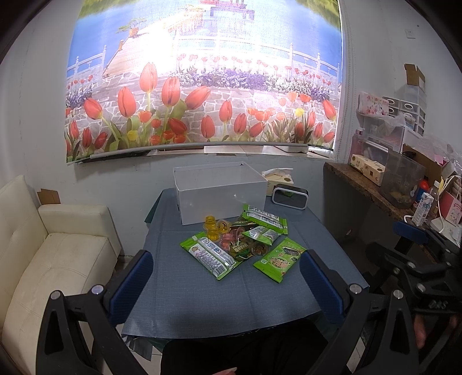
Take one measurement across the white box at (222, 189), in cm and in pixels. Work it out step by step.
True span ~ 28.0 cm
Endpoints: (177, 196), (267, 184)
Apparent span = sqrt((267 - 177)**2 + (196 - 184)**2) = 91 px
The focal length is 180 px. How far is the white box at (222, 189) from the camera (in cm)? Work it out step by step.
Distance = focal length * true span / apparent span = 180 * 28.0 / 91 = 55.4 cm
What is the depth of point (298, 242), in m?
0.480
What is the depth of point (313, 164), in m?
0.878
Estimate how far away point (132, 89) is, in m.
0.542
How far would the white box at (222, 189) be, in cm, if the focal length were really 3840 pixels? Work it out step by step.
Distance = focal length * true span / apparent span = 3840 * 28.0 / 91 = 1181.5 cm
